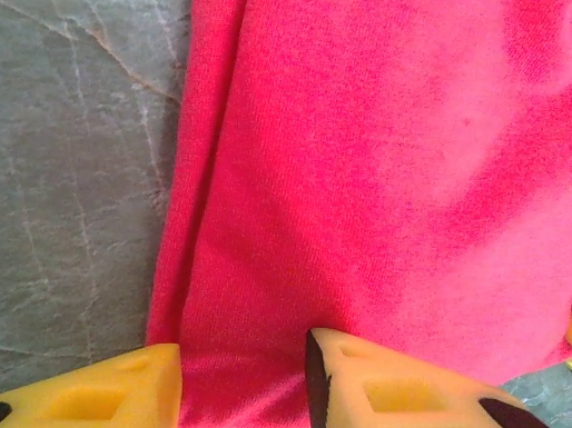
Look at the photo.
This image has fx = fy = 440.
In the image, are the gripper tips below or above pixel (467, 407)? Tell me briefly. The gripper tips appear above pixel (467, 407) in the image.
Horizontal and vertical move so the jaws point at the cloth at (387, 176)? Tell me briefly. Go 3.4 cm to the right and 3.0 cm up.
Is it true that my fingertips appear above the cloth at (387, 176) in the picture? No.
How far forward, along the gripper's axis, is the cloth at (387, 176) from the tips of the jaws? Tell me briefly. 2.7 cm ahead.
